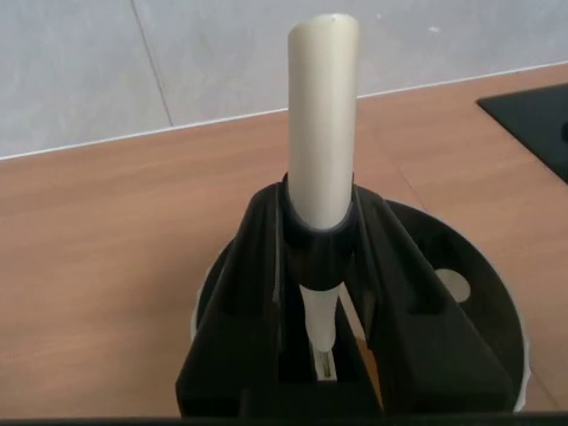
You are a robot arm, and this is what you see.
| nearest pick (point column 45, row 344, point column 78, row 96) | point column 45, row 344 |
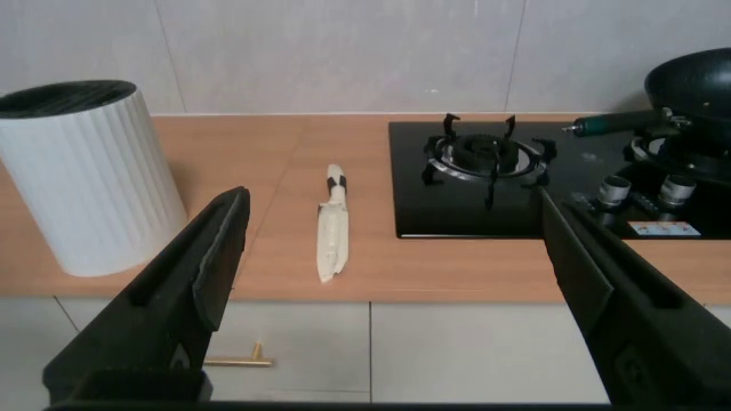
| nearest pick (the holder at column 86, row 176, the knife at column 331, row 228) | the holder |
